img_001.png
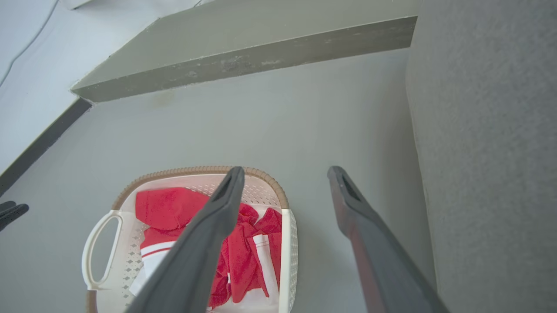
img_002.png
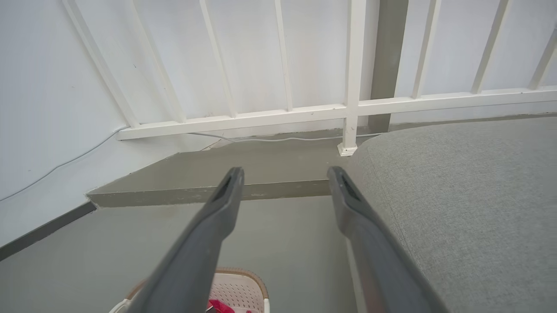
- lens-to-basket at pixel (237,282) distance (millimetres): 415
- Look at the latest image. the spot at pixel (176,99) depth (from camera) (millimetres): 727
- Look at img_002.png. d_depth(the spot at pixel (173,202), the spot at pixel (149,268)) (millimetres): 203
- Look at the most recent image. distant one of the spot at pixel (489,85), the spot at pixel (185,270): spot at pixel (489,85)
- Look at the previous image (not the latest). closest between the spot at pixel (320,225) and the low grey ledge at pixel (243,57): spot at pixel (320,225)
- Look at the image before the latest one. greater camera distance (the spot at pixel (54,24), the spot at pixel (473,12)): spot at pixel (54,24)
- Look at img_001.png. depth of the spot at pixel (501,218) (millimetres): 127
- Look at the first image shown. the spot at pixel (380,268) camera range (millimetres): 63
